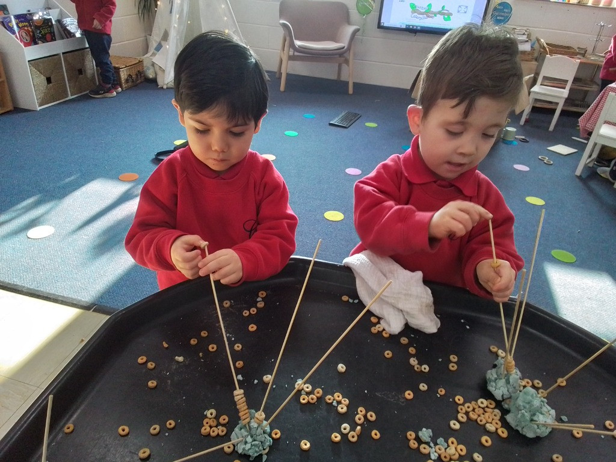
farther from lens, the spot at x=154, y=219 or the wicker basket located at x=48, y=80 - The wicker basket located at x=48, y=80
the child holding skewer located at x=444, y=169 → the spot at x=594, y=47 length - 371.3 cm
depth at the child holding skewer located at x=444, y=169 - 103.2 cm
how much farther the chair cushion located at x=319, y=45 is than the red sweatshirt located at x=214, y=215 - 299.6 cm
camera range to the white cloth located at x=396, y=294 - 97.5 cm
